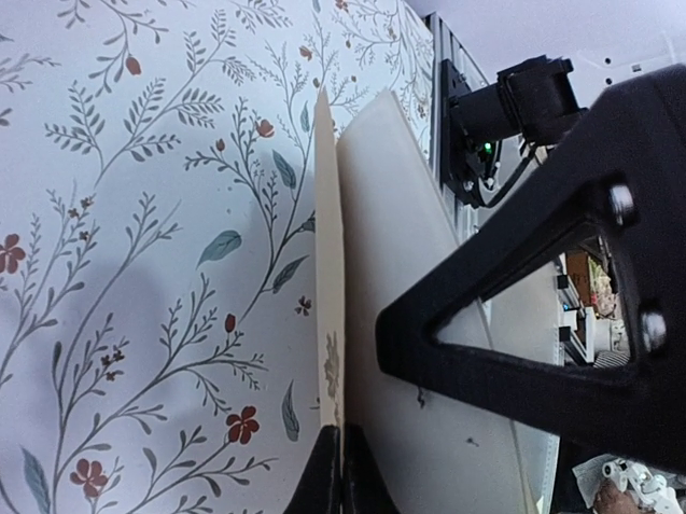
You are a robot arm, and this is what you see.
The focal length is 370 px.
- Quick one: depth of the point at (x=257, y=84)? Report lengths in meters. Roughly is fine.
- roughly 0.19 m
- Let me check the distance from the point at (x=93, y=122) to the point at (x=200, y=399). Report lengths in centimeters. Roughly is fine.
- roughly 13 cm
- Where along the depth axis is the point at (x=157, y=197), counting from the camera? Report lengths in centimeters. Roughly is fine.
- roughly 14 cm
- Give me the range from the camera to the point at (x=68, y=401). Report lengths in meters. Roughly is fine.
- roughly 0.10 m
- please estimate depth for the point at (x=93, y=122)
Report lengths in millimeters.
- roughly 123 mm
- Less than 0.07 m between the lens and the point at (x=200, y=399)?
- nope
